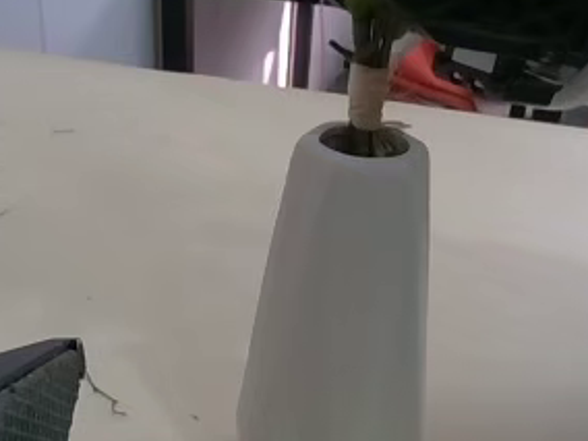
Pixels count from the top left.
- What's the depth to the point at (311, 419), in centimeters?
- About 27.9cm
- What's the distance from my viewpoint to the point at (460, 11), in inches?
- About 9.7in
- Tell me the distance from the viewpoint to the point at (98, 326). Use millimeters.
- About 413mm
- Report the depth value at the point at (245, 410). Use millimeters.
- About 305mm
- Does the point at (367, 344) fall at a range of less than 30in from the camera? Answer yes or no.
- Yes
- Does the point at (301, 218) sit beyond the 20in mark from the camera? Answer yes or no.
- No
